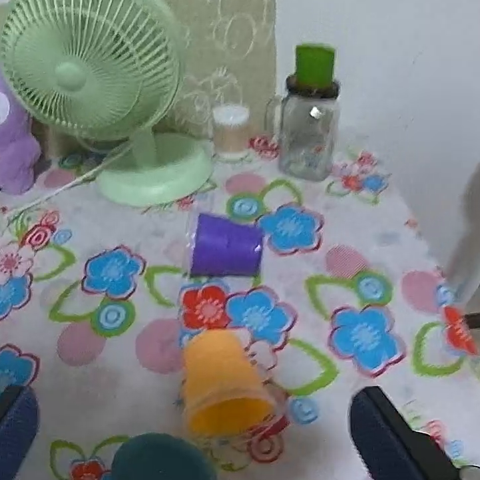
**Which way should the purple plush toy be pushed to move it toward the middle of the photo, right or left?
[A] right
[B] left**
A

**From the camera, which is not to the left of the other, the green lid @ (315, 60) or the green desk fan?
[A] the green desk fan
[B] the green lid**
B

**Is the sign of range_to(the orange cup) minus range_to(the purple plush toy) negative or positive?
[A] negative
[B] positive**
A

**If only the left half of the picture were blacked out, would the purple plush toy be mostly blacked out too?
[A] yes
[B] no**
A

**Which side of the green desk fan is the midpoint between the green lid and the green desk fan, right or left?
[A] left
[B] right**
B

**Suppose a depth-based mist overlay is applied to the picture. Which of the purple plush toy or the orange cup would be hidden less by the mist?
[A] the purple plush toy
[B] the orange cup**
B

